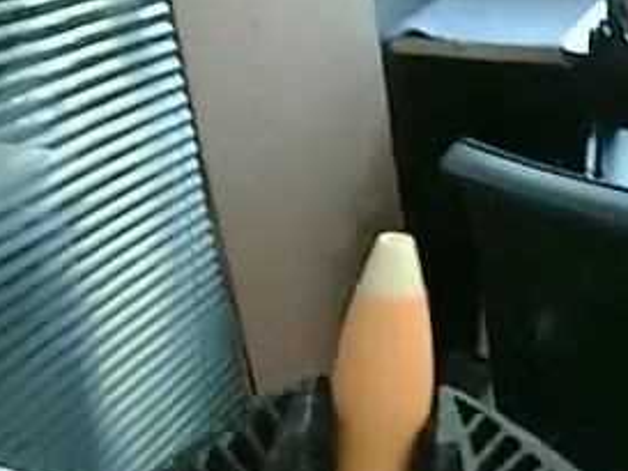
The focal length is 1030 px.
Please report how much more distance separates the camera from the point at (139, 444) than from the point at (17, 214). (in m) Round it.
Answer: Compared with the point at (17, 214), the point at (139, 444) is farther from the lens by 0.20 meters.
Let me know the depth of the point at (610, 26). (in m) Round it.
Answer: The point at (610, 26) sits 1.14 meters from the camera.
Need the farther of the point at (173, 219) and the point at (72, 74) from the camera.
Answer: Between the point at (173, 219) and the point at (72, 74), the greater distance from the camera belongs to the point at (173, 219).
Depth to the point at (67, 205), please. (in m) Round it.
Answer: The distance from the camera to the point at (67, 205) is 1.02 meters.
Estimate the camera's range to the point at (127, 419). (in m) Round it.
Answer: In this image, the depth of the point at (127, 419) is roughly 1.14 meters.
